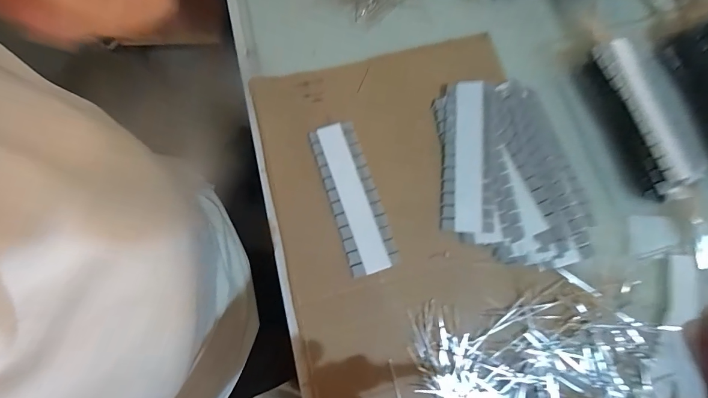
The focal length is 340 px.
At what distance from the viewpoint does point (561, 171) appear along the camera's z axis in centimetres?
27.8

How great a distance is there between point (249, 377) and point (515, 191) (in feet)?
1.433

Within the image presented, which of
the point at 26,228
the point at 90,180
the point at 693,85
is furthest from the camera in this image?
the point at 693,85

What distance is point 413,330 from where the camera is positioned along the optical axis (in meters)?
0.256

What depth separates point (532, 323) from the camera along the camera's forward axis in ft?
0.846

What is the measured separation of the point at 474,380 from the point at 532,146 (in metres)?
0.189

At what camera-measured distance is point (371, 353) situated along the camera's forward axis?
25.5 cm

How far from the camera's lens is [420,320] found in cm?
25.8

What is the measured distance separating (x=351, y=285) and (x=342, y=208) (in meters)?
0.062

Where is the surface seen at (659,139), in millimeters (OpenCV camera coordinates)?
(242, -47, 267)

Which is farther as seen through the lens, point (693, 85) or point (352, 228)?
point (693, 85)

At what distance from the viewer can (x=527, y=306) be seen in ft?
0.856

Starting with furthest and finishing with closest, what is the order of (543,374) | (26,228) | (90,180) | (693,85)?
1. (693,85)
2. (543,374)
3. (90,180)
4. (26,228)

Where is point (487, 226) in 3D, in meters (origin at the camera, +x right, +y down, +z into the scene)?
(0.107, 0.022, 0.269)

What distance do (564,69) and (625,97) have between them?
0.059m

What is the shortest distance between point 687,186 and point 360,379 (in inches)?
11.84

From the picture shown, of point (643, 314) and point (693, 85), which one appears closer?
point (643, 314)

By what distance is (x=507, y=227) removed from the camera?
26.6 centimetres

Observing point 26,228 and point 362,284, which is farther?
point 362,284

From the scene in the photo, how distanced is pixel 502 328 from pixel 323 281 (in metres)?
0.142

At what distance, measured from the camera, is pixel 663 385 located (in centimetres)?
25.3

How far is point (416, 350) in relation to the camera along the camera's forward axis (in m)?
0.253

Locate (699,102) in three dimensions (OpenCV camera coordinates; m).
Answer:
(0.304, -0.085, 0.296)
